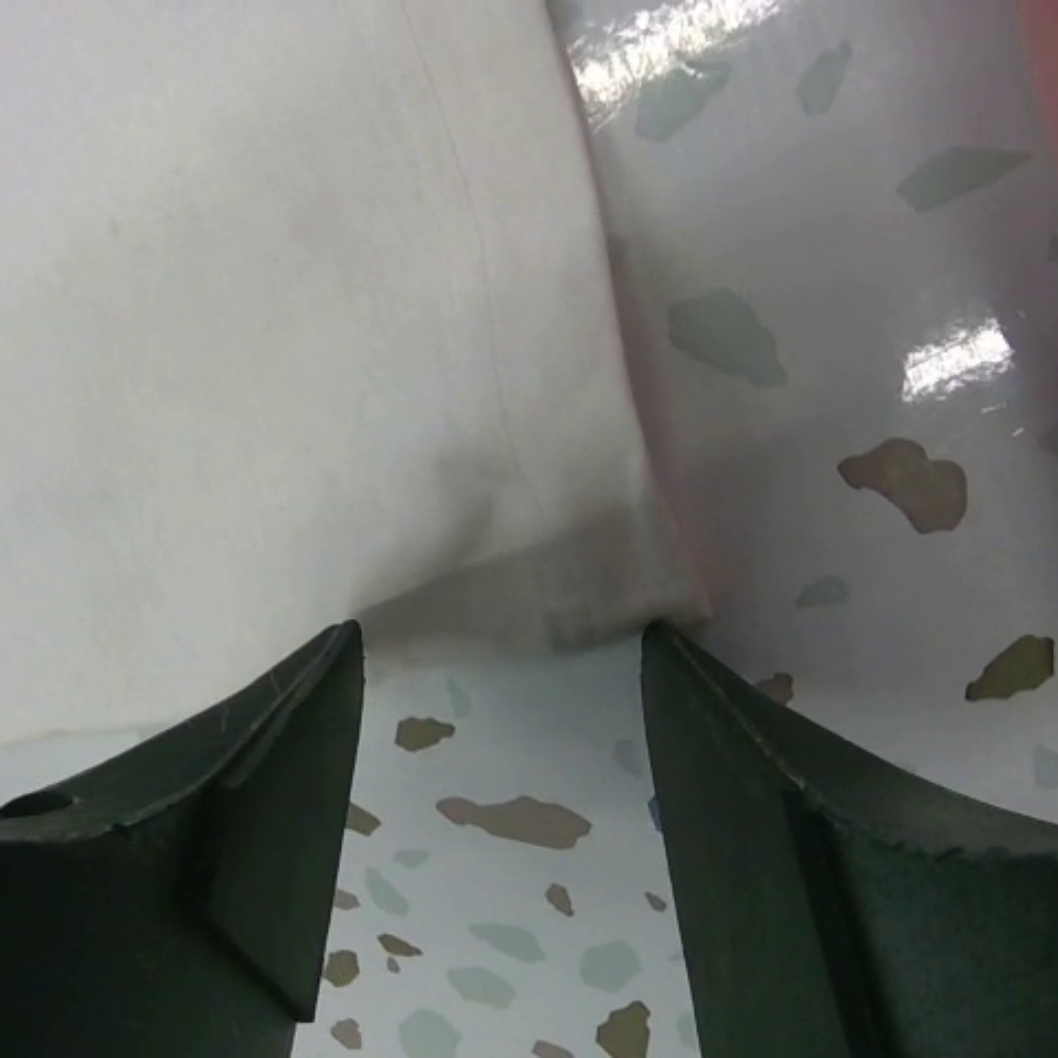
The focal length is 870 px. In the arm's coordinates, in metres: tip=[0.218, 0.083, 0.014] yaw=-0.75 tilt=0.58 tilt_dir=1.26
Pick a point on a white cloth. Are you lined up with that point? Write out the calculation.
White cloth: pixel (206, 331)
Going straight down, the gripper lands at: (513, 627)
Gap right in the picture ≈ -0.055 m
Gap up in the picture ≈ 0.051 m
Picture right, in the arm's axes = (cos(yaw), sin(yaw)) = (cos(-0.75), sin(-0.75)) = (0.732, -0.682)
Picture up, in the arm's axes = (-sin(yaw), cos(yaw)) = (0.682, 0.732)
Move = gap right × picture right + gap up × picture up = -0.055 × (0.732, -0.682) + 0.051 × (0.682, 0.732) = (-0.005, 0.075) m
Target = tip + move = (0.218, 0.083) + (-0.005, 0.075) = (0.213, 0.158) m
Length of the move = √((-0.005)² + 0.075²) = 0.075 m
Lined up (within 0.02 m)? 0.075 ≥ 0.02, so no
